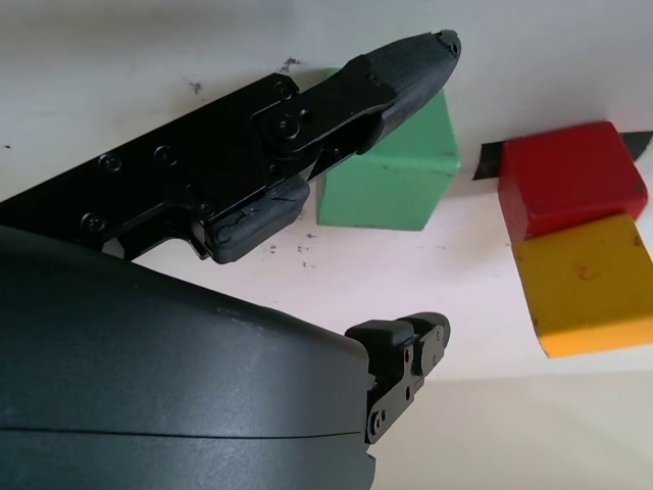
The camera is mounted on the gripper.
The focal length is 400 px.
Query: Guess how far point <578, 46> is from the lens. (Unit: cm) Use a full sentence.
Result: From where the picture was taken, point <578, 46> is about 15.7 cm away.
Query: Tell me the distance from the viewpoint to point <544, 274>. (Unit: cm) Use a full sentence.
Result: The estimated depth of point <544, 274> from the camera is 17.6 cm.
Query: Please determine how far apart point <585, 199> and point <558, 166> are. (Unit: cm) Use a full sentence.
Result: Measured point to point, point <585, 199> and point <558, 166> are 2.1 cm apart.
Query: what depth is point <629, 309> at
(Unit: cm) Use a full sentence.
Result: From the viewpoint of this photo, point <629, 309> is 15.4 cm away.
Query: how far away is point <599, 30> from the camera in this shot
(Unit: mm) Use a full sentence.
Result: Point <599, 30> is at a depth of 152 mm.
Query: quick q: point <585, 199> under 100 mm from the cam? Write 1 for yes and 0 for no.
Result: 0
